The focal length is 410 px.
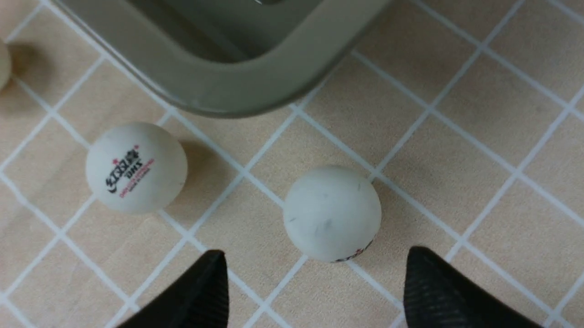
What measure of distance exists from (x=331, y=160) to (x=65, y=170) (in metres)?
0.13

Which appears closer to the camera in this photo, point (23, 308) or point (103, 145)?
point (103, 145)

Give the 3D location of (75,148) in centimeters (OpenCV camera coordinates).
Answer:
(-10.8, -1.1, 20.0)

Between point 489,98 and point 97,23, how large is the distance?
0.538 ft

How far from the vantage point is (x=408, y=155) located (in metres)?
0.19

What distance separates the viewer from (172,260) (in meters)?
0.19

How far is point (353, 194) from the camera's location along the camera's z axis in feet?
0.50

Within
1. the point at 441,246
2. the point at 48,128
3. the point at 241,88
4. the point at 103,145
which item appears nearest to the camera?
the point at 241,88

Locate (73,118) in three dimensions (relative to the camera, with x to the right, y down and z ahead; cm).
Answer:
(-11.1, -2.6, 20.3)

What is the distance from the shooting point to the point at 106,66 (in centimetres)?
20.7

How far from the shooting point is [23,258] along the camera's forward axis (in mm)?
190

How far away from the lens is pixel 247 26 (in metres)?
0.21

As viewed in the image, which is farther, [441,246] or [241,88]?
[441,246]

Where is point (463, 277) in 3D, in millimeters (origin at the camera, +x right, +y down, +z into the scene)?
(38, 25, 97)

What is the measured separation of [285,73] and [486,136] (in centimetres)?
12.1

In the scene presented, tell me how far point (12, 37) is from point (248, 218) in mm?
156

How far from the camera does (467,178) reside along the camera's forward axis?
187 millimetres

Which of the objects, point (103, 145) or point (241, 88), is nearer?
point (241, 88)

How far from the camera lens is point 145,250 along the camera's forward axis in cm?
18.9

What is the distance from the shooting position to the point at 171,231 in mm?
190

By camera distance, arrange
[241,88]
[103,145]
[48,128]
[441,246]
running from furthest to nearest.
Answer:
[48,128], [441,246], [103,145], [241,88]

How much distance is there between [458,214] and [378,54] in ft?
0.28

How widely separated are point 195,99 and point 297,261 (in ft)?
0.33
